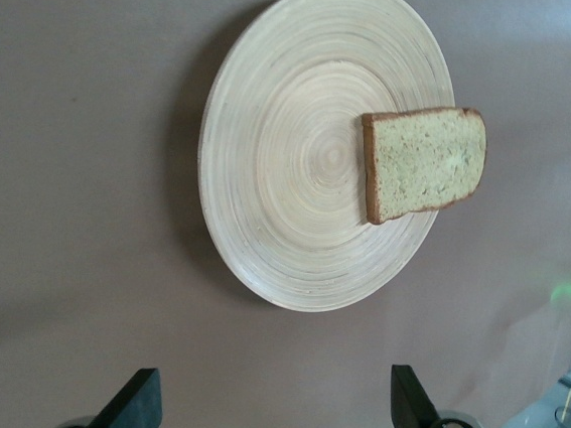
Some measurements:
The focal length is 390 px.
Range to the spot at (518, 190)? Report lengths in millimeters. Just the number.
621
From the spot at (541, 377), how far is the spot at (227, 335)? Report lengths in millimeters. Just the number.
946
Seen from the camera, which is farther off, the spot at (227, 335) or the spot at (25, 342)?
spot at (227, 335)
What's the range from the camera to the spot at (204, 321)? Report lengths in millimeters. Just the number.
372
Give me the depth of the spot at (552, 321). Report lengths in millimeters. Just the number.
875
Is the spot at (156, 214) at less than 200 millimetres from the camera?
No.
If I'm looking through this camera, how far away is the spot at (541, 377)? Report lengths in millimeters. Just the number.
944
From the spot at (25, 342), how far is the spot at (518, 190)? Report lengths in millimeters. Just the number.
674
